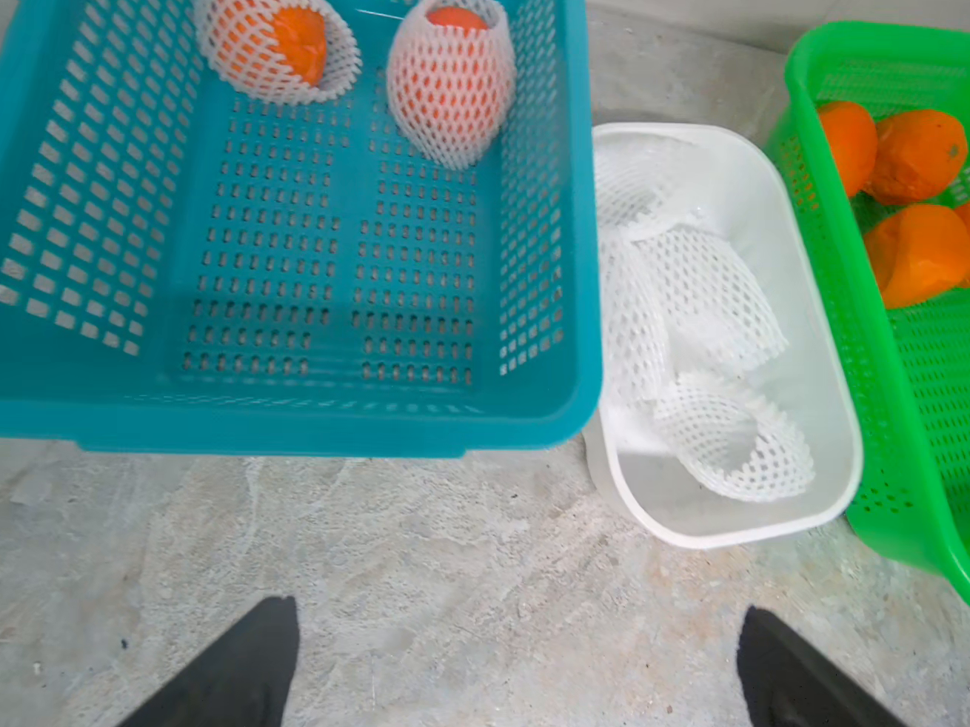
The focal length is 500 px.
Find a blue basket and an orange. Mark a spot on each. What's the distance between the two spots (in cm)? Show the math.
Blue basket: at (210, 269), depth ≈ 29.6 cm
Orange: at (916, 245), depth ≈ 35.9 cm
Difference in the image plane ≈ 47.1 cm
Depth difference = 35.9 - 29.6 = 6.3 cm
Total distance = sqrt(difference in the image plane^2 + depth difference^2) = sqrt(47.1^2 + 6.3^2) = 47.5 cm
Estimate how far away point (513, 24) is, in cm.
36.2
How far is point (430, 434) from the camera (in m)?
0.200
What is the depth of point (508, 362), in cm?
29.5
